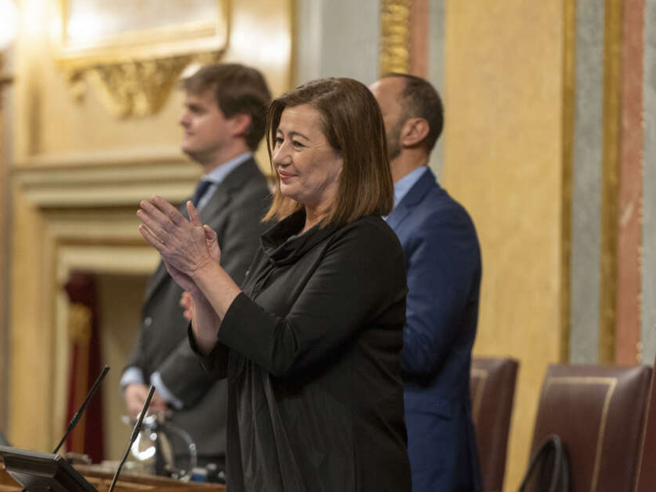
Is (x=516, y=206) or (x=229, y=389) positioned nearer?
(x=229, y=389)

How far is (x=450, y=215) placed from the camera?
208 inches

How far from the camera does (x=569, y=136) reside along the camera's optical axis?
7.32m

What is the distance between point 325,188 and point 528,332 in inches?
143

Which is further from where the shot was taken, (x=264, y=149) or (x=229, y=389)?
(x=264, y=149)

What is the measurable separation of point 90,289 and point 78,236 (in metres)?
0.26

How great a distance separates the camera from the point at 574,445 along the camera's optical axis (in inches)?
239

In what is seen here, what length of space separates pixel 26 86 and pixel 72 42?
1.51 ft

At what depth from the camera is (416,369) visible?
502 cm

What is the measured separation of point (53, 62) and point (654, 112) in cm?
500

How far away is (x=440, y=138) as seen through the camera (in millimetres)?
8105

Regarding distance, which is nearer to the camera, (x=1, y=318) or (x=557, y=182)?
(x=557, y=182)

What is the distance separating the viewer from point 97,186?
10787 mm

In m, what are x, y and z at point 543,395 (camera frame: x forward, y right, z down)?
(6.31, 0.56, 0.39)

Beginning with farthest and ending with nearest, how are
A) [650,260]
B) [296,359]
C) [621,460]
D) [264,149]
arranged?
[264,149], [650,260], [621,460], [296,359]

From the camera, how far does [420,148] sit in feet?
18.2

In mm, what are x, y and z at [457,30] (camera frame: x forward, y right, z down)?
(8034, 424, -708)

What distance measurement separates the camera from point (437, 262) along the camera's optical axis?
5139mm

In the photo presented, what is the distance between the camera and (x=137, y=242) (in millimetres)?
10680

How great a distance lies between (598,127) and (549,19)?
0.43 meters

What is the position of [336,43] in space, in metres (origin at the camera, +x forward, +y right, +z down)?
(8.59, 0.03, -0.71)

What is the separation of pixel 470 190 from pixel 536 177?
1.44 feet

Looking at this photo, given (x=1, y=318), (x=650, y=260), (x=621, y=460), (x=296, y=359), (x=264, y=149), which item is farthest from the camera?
(x=1, y=318)
